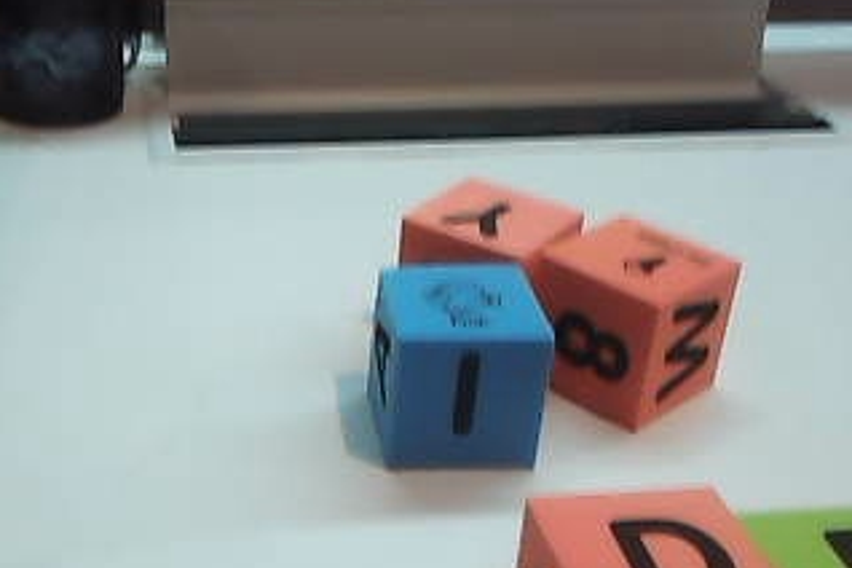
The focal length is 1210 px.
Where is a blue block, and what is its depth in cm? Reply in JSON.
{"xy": [459, 365], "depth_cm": 38.3}
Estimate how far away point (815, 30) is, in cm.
86.0
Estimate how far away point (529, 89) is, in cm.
74.4
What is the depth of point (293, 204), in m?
0.584
